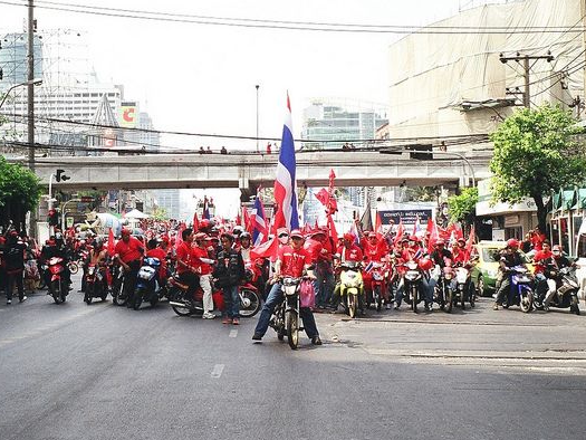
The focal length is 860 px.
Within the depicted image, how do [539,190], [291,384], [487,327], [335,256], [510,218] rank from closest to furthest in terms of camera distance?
[291,384] < [487,327] < [335,256] < [539,190] < [510,218]

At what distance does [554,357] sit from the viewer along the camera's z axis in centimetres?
1212

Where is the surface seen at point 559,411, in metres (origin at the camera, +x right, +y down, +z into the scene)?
(2.47, 1.77, 7.93)

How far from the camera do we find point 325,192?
25.4 meters

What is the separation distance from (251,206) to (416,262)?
1137 inches

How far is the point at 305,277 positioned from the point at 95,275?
451 inches

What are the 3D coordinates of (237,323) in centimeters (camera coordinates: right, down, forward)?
(-107, 198, 1642)

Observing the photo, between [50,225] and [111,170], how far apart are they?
879 inches

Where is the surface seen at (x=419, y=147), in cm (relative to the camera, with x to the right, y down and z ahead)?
(499, -285, 3388)

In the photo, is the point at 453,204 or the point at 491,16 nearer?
the point at 453,204

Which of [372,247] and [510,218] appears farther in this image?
[510,218]

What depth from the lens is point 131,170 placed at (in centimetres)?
5470

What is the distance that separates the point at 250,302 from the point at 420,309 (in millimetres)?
4919

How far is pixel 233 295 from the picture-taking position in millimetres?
16529

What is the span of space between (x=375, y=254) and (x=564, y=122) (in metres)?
14.8

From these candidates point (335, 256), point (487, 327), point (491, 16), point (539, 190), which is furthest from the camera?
point (491, 16)

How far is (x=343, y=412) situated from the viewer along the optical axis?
777cm

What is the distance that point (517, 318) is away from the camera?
19025 millimetres

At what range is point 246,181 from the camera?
5531 cm

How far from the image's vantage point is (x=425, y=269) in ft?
66.9

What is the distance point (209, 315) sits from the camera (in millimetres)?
17637

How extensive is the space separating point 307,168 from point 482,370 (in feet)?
146

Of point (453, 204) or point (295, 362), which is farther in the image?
point (453, 204)
